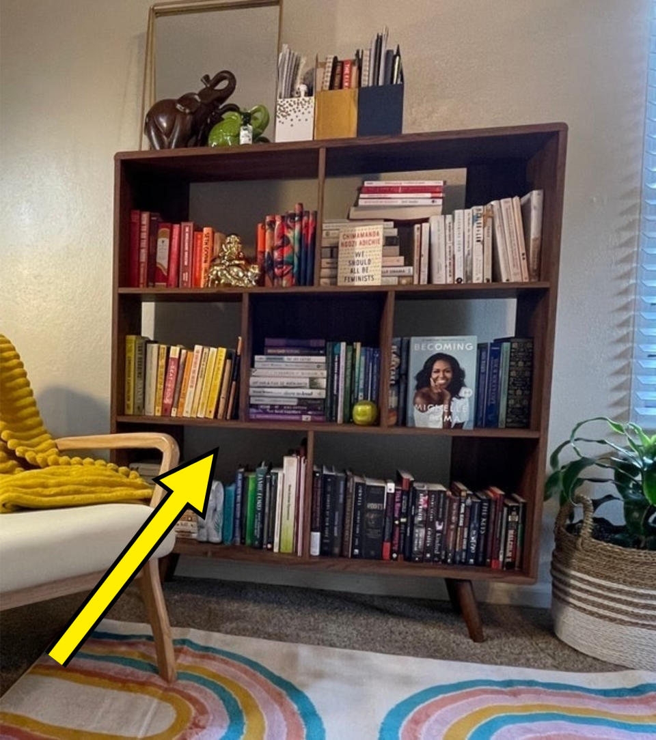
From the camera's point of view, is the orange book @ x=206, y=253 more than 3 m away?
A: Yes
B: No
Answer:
B
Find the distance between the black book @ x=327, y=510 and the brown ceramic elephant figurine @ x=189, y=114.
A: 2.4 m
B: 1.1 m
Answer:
B
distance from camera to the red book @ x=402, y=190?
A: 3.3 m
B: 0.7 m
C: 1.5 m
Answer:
C
